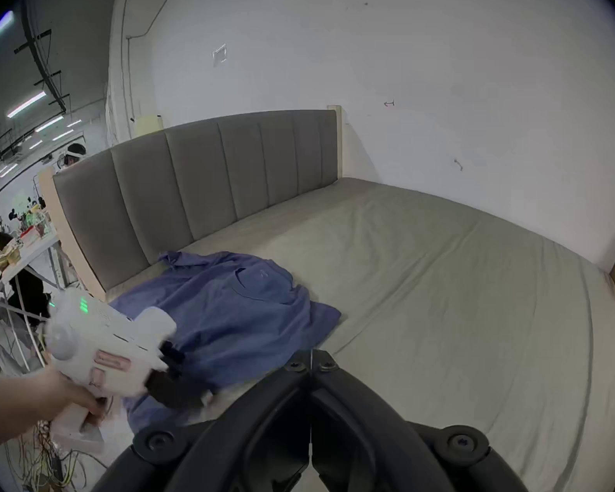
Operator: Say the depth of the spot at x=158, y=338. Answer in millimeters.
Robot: About 189 mm
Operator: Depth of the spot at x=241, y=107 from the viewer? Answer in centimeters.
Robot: About 142.4 cm
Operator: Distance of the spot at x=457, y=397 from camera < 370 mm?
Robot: Yes
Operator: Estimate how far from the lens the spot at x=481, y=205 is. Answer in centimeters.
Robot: About 73.2 cm
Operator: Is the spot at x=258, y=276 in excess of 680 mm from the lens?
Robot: No
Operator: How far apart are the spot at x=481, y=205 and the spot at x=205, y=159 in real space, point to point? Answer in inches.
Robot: About 41.1 in
